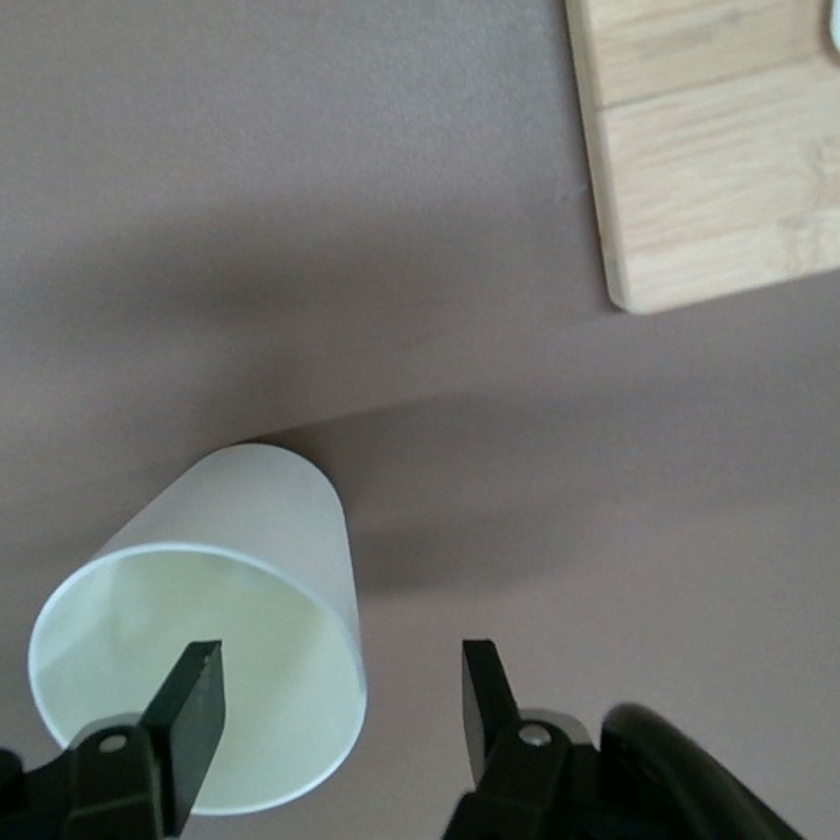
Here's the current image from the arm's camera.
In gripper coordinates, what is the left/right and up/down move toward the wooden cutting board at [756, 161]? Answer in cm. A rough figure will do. You'd move 11 cm to the right and 13 cm up.
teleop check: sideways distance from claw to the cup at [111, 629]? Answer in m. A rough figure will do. 0.06 m to the left.
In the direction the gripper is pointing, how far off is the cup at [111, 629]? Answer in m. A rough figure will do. Around 0.02 m forward.
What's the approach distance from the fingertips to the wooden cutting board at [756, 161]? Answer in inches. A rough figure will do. Roughly 1 in.
